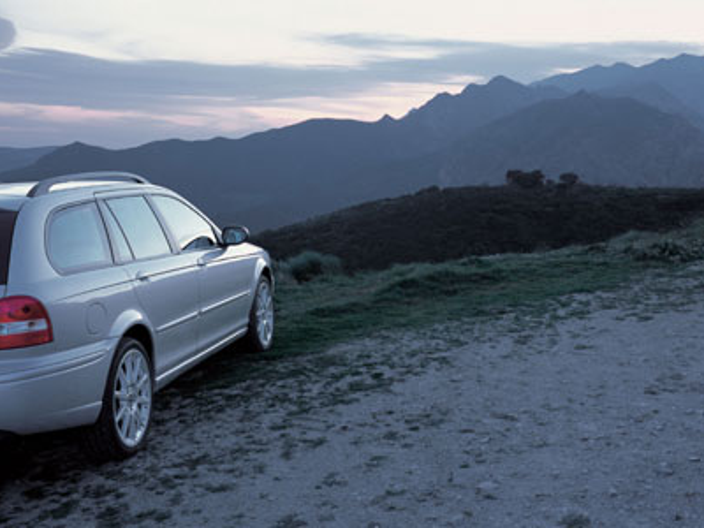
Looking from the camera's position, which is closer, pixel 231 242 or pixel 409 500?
pixel 409 500

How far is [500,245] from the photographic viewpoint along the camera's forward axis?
3412cm

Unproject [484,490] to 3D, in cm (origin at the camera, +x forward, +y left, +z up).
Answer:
(375, -59, -103)

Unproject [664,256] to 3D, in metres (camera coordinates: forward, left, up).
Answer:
(12.56, -4.53, 0.12)

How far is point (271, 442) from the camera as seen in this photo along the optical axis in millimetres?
4523

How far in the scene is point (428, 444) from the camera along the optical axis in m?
4.43

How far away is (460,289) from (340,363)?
4.79m

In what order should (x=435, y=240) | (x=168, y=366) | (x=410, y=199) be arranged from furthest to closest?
(x=410, y=199), (x=435, y=240), (x=168, y=366)

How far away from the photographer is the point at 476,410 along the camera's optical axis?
5.07m

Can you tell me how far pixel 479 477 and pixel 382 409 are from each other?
1305mm

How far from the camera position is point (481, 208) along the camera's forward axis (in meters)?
40.0

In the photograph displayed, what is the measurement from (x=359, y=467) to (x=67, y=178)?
8.59 ft

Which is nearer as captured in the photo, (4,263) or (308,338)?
(4,263)

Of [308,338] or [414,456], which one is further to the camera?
[308,338]

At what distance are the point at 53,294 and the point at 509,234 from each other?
3313 centimetres

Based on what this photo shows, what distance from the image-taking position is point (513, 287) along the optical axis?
35.7ft

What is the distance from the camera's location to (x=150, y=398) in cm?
464

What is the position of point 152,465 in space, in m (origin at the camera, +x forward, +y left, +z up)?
(4.23, 1.08, -1.10)

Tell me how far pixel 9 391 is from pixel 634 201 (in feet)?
130

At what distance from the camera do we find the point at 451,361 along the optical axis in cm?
650

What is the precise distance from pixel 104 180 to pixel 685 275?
8.03 m

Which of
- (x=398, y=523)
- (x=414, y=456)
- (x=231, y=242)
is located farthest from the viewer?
(x=231, y=242)

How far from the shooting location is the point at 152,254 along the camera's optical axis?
5.03 m
